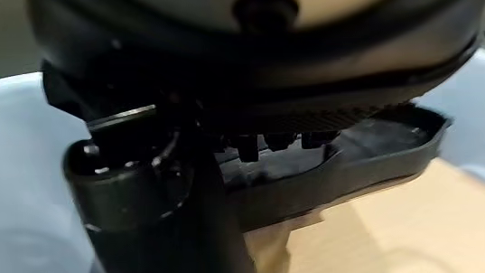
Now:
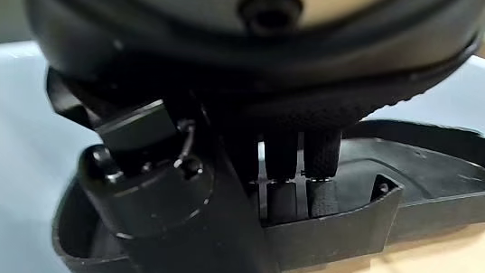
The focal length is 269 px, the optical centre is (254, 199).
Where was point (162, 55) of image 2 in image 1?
on the gripper
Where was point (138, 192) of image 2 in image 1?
on the gripper
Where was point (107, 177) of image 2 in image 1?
on the gripper
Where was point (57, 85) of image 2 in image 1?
on the gripper
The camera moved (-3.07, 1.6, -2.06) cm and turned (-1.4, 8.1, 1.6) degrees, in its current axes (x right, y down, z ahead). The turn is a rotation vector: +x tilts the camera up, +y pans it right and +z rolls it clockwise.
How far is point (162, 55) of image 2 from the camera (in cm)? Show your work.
Match in image 1: it moves with the camera, so can't triangulate
Estimated depth ≈ 5.0 cm
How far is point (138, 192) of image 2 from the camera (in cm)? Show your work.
Match in image 1: it moves with the camera, so can't triangulate
Estimated depth ≈ 5.7 cm
